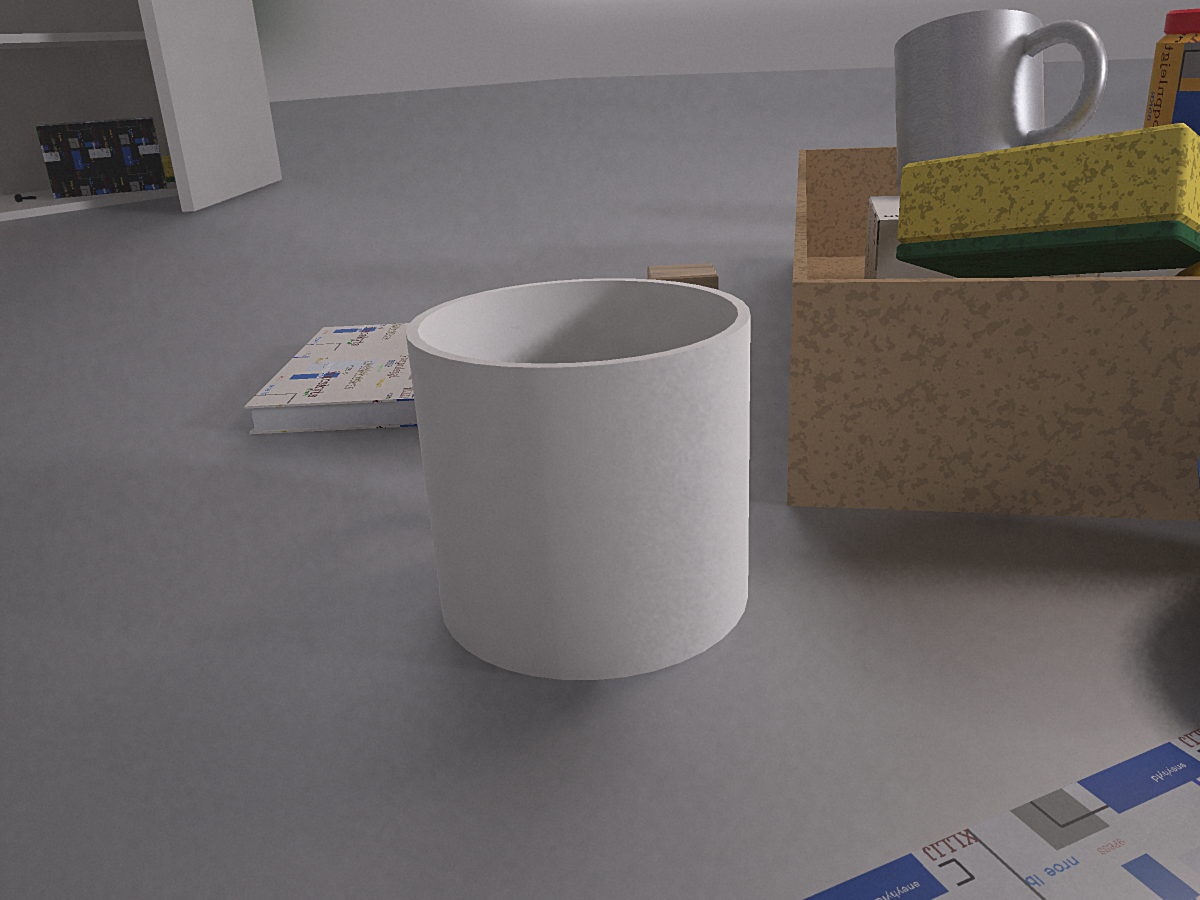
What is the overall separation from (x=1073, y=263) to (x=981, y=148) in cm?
12.6

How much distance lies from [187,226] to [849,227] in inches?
26.64

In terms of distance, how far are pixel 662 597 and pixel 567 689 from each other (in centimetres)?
3.2

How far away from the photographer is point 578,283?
286 millimetres

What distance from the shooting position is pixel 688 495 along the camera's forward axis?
0.749ft

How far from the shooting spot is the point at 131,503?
1.154 ft

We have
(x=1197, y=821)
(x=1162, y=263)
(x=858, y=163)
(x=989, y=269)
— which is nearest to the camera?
(x=1197, y=821)

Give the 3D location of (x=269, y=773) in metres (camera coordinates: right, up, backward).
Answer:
(-0.072, -0.071, -0.213)

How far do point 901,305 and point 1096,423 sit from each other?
6.9 centimetres

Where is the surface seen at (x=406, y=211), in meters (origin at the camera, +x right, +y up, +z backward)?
(-0.201, 0.248, -1.008)

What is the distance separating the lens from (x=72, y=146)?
1190 mm

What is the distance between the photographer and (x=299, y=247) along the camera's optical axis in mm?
838

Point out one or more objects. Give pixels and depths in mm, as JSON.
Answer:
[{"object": "sponge", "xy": [1057, 207], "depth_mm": 334}]

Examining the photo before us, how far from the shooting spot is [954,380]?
29.7 cm

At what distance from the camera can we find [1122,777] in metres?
0.198

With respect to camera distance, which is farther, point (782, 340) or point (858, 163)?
point (858, 163)

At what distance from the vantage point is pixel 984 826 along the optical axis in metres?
0.188

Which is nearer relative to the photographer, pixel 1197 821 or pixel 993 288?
pixel 1197 821
